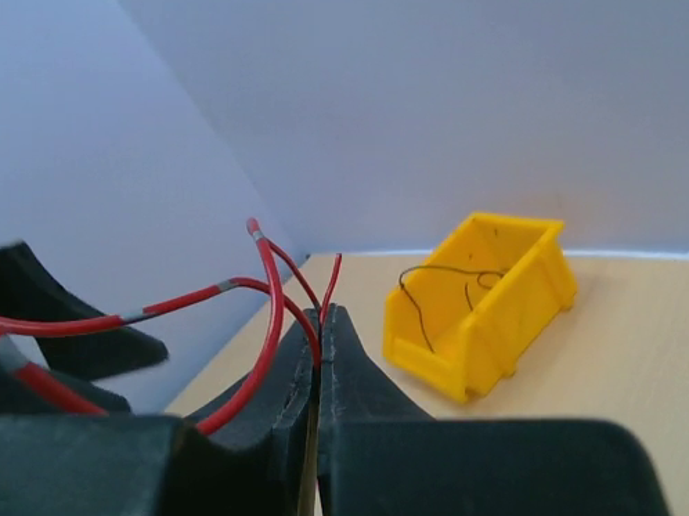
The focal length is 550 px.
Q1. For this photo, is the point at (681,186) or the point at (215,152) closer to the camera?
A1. The point at (681,186).

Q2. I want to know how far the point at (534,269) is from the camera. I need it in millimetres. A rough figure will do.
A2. 471 mm.

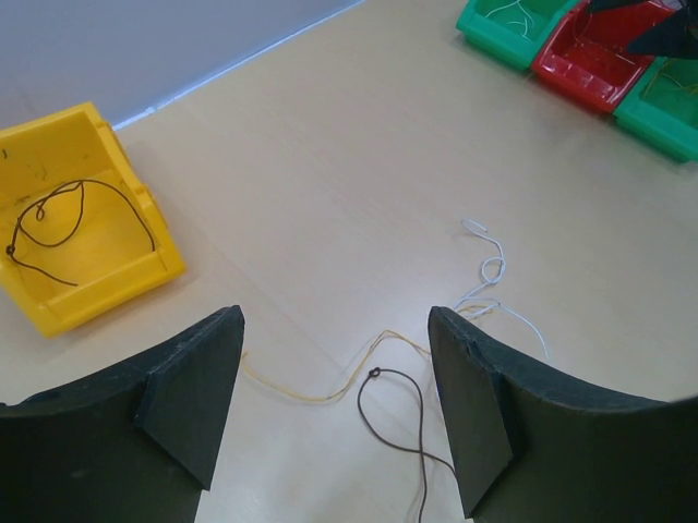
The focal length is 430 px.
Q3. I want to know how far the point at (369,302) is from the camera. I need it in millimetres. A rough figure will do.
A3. 400 mm.

